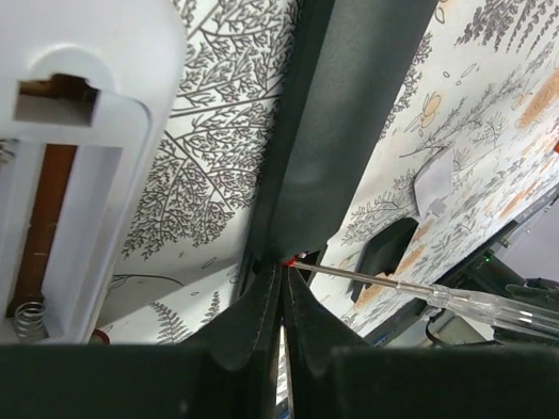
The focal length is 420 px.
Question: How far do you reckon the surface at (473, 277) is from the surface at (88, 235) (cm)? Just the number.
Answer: 53.5

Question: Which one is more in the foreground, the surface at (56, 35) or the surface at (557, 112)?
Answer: surface at (56, 35)

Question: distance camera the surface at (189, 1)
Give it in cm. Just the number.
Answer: 7.9

